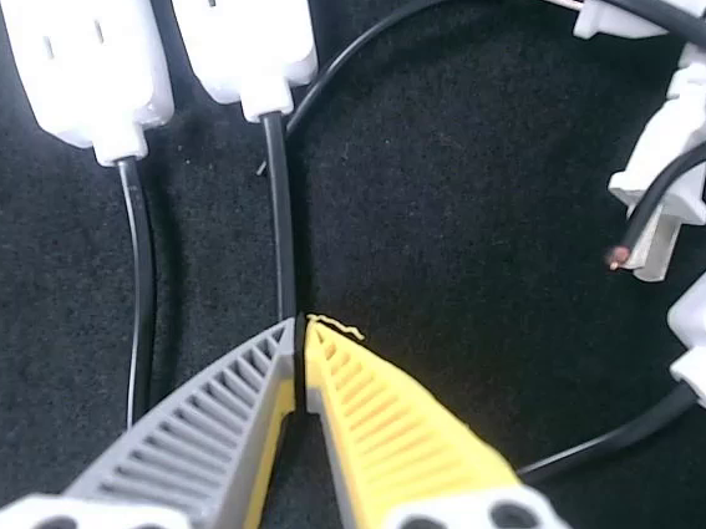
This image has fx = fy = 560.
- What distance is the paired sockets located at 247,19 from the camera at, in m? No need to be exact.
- 0.12 meters
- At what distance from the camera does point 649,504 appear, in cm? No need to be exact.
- 13 centimeters
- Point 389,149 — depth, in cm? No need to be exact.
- 14 centimeters
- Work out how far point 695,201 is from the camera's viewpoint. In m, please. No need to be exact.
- 0.12 meters
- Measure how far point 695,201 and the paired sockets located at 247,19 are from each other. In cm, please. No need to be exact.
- 10 centimeters
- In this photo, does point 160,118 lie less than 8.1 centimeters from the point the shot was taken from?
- no
